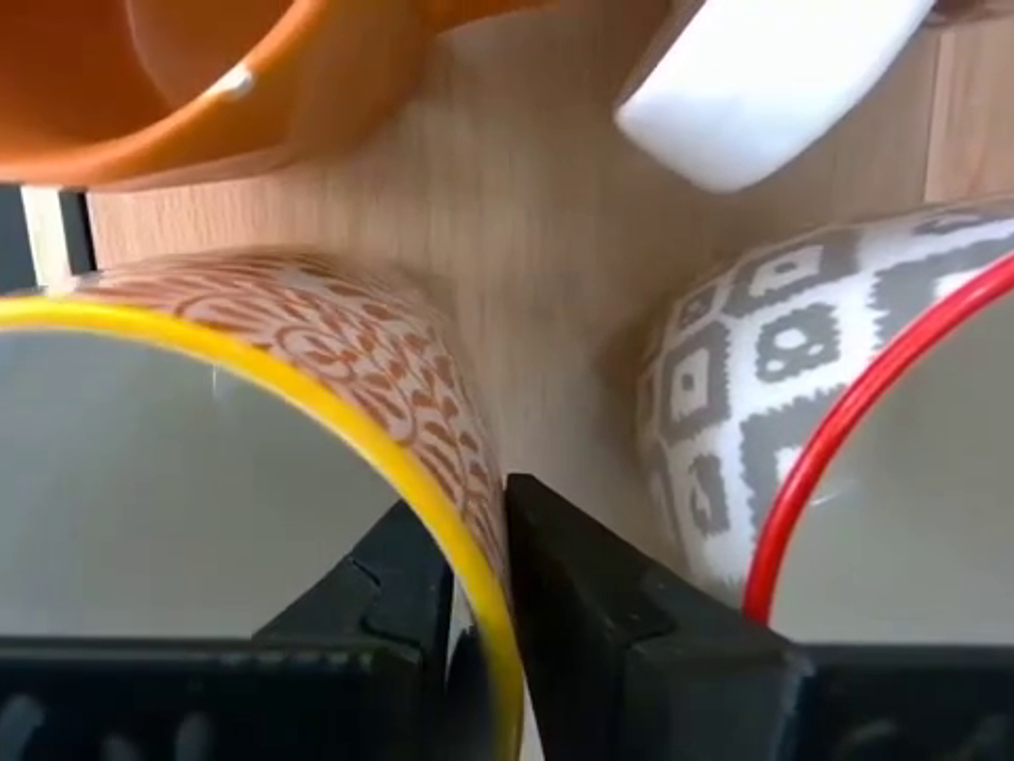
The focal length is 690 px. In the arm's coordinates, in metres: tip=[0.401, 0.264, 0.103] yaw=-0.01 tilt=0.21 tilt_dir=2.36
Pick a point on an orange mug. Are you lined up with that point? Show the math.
Orange mug: pixel (62, 85)
Going straight down, the gripper lands at: (505, 414)
Error right in the image ≈ -0.079 m
Error up in the image ≈ 0.070 m
Image right, in the arm's axes = (cos(yaw), sin(yaw)) = (cos(-0.01), sin(-0.01)) = (1.000, -0.010)
Image up, in the arm's axes = (-sin(yaw), cos(yaw)) = (0.010, 1.000)
Move = error right * image right + error up * image up = -0.079 * (1.000, -0.010) + 0.070 * (0.010, 1.000) = (-0.078, 0.071) m
New position = tip + move = (0.401, 0.264) + (-0.078, 0.071) = (0.323, 0.335) m
Length of the move = sqrt((-0.078)^2 + 0.071^2) = 0.105 m
Lined up (within 0.02 m)? 0.105 >= 0.02, so no
